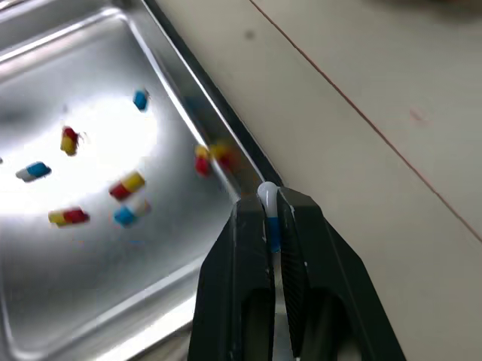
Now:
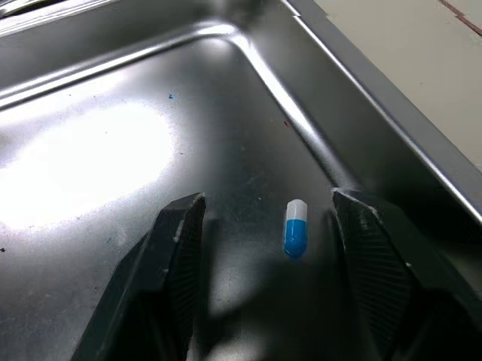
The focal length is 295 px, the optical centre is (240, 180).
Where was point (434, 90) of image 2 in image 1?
[221, 29]
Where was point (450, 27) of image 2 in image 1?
out of view
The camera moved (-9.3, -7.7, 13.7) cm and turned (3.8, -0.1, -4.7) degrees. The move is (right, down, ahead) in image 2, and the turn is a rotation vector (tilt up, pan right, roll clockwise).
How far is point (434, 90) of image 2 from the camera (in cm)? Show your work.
Same point in image 1: (221, 29)
Lens distortion: small
With the camera's turn undone = (221, 29) rotated by (-3.8, 0.1, 4.7) degrees = (233, 52)
Disparity in x = 233 - 434 = -201 px
Pixels from centre = 233 - 240 = -7 px
Depth = (focal length * move right - pixels from centre * move ahead) / disparity = (295 * (-9.3) - (-7) * 13.7) / (-201) = (-2743.5 - (-95.9)) / (-201) = -2647.6 / (-201) = 13.2 cm
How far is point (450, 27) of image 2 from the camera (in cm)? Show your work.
Same point in image 1: out of view, so can't triangulate
Depth ~ 15.2 cm
